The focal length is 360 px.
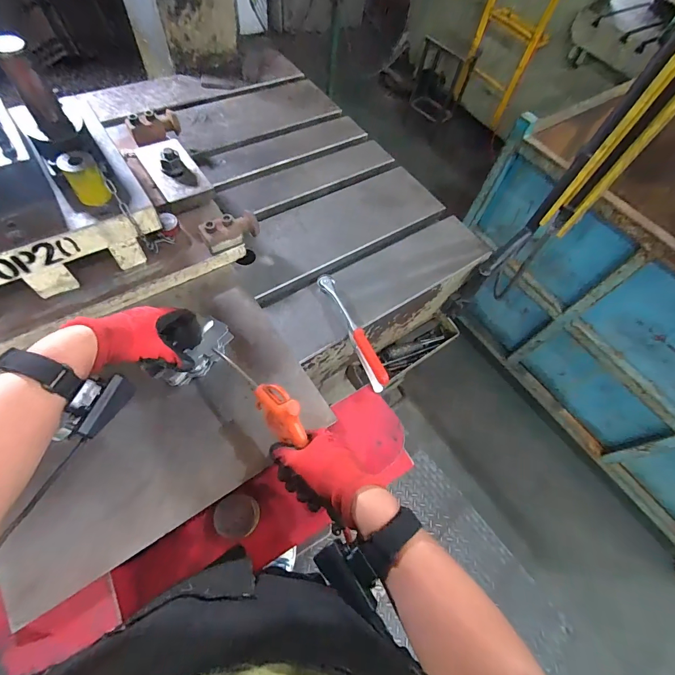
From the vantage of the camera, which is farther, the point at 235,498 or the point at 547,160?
the point at 547,160

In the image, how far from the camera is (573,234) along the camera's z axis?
1.813 m

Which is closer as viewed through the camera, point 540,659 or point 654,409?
point 540,659

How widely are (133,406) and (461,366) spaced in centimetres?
207.5

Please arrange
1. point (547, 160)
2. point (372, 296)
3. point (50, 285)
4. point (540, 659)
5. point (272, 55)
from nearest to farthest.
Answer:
point (50, 285) → point (372, 296) → point (272, 55) → point (540, 659) → point (547, 160)

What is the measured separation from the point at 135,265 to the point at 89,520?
0.374 metres

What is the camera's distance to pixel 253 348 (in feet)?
1.850

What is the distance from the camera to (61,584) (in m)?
0.416

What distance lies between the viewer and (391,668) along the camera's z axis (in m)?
0.242

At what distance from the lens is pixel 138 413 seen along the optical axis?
0.497 m

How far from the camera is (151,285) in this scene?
58.8 cm

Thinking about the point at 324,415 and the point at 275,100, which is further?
the point at 275,100

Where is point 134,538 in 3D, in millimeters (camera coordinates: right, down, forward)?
(-251, 247, 441)

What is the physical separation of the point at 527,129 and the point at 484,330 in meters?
1.085

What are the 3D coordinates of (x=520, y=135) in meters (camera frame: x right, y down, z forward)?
(0.844, -0.930, 1.645)

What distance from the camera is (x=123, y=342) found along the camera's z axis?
1.335 feet

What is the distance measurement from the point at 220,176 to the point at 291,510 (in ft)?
2.246

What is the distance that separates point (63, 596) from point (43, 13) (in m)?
2.353

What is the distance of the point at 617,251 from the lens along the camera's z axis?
5.435 feet

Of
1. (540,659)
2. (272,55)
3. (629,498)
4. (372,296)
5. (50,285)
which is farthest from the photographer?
(629,498)

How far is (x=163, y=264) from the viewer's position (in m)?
0.601

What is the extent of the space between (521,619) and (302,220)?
1757 millimetres

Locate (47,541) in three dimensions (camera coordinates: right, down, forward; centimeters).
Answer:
(-35.0, 24.7, 43.3)
